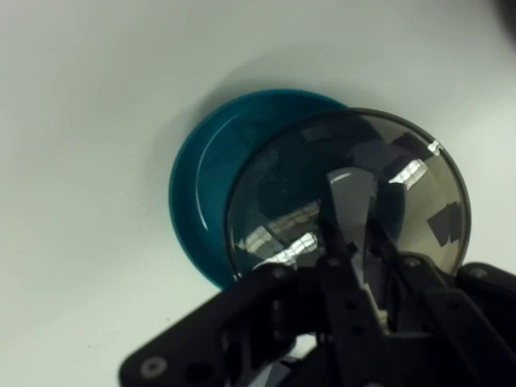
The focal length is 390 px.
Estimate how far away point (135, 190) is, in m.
0.222
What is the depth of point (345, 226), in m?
0.167
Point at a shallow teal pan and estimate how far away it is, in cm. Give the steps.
Pixel: (201, 177)
Opposite edges: (183, 249), (288, 89)
Span in pixels = √((288 − 183)² + (249 − 89)²) = 191 px
Actual span ≈ 10.1 cm
Distance from the camera = focal length × actual span ÷ span in pixels = 390 × 10.1 ÷ 191 = 20.6 cm
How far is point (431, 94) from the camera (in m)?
0.194
